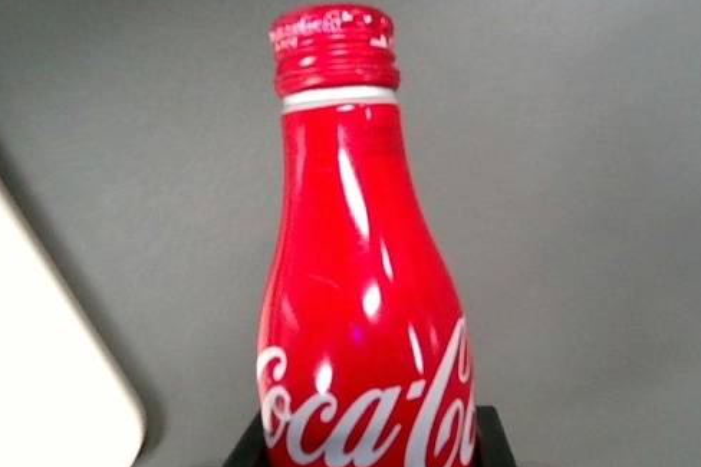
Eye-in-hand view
Would you say the red cap is wider than 1.6 inches? Answer: no
how long the red cap is, in inches? Answer: 1.0 inches
Range to the red cap, in inches? Answer: 4.3 inches
